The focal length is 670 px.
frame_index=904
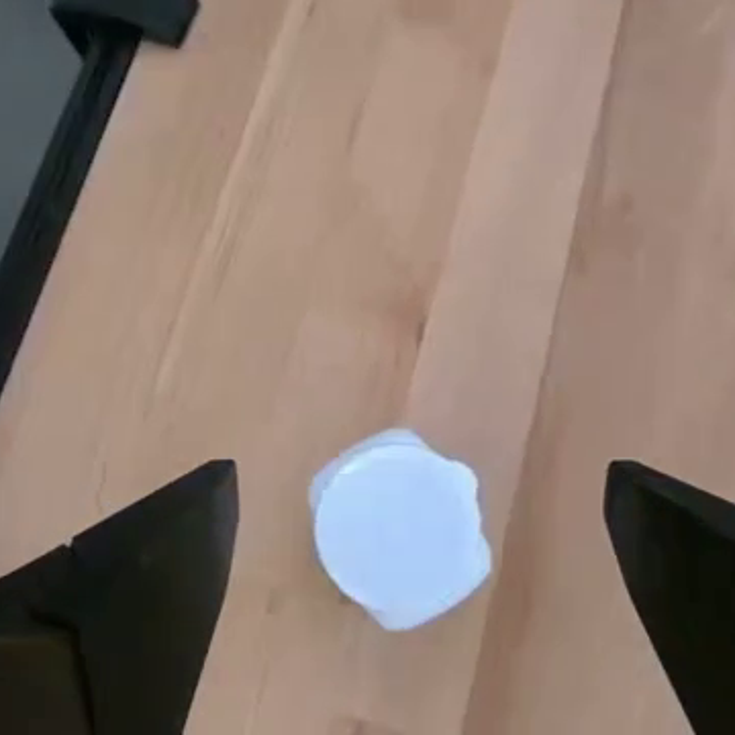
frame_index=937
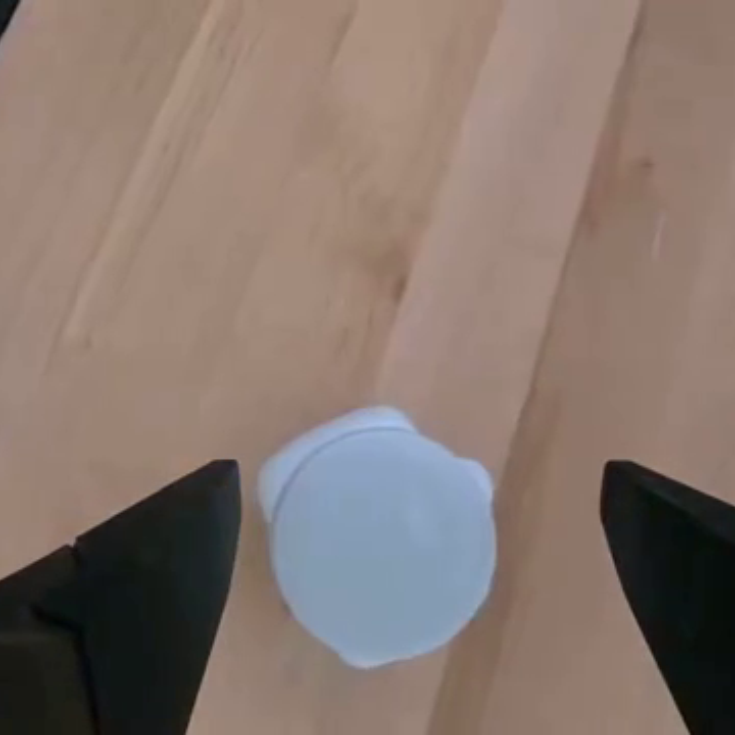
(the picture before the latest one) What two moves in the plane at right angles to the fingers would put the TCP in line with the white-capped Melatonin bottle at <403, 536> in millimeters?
left 2 mm, down 33 mm
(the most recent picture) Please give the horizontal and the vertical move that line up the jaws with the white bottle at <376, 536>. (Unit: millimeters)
left 9 mm, down 9 mm
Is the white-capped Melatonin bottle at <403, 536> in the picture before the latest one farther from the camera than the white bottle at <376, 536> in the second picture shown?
yep
